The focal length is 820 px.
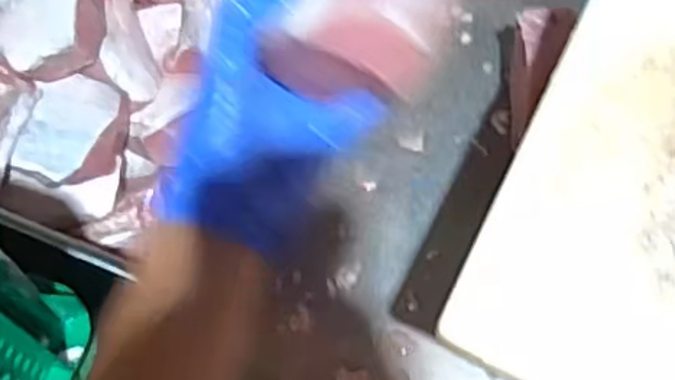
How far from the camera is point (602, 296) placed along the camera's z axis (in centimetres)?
45.4

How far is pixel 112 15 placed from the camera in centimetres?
94.9

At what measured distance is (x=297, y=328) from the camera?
2.050 ft

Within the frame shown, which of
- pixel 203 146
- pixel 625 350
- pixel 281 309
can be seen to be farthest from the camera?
pixel 281 309

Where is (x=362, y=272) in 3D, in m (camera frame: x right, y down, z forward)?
(0.020, 0.063, 0.643)

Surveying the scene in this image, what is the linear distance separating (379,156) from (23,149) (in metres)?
0.424

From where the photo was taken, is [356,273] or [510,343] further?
[356,273]

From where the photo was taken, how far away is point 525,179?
48.4 cm

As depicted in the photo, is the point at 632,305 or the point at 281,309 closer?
the point at 632,305

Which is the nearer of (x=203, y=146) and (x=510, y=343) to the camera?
(x=203, y=146)

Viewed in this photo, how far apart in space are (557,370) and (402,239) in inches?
9.18

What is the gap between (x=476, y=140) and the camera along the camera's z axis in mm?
692

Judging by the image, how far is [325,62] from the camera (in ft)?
1.200

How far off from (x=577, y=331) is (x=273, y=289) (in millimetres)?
262

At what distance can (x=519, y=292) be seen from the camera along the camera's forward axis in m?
0.457

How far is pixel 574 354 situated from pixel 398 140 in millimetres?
294

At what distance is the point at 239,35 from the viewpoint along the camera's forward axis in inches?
14.49

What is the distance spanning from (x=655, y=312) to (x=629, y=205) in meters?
0.064

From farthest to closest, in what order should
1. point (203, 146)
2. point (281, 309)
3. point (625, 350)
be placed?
1. point (281, 309)
2. point (625, 350)
3. point (203, 146)

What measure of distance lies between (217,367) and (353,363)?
0.239 m

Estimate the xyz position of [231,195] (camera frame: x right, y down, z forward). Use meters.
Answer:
(-0.047, 0.002, 0.377)

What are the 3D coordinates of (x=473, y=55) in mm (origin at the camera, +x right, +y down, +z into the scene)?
(123, -121, 729)

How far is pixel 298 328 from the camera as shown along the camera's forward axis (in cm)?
62.5
